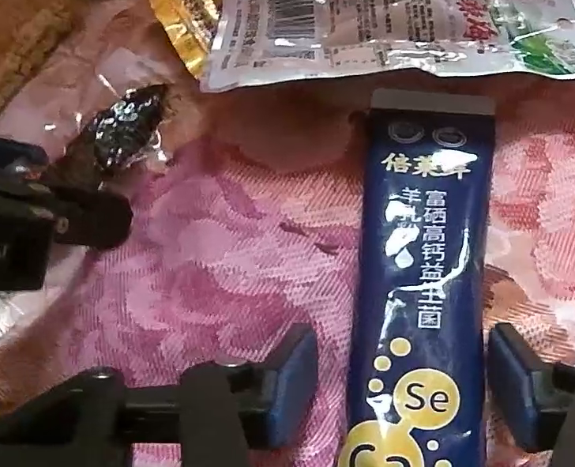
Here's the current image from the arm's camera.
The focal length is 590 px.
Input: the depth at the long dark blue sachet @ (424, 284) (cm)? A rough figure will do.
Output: Close to 14 centimetres.
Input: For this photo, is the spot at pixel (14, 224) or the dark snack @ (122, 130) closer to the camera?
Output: The closer one is the spot at pixel (14, 224).
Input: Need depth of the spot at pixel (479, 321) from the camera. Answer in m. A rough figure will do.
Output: Maybe 0.14 metres.
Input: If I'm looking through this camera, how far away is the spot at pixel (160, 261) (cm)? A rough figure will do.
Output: It's about 19 centimetres away.
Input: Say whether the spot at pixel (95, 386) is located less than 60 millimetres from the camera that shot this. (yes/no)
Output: no
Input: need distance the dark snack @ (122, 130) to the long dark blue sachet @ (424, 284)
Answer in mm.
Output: It comes to 132 millimetres.
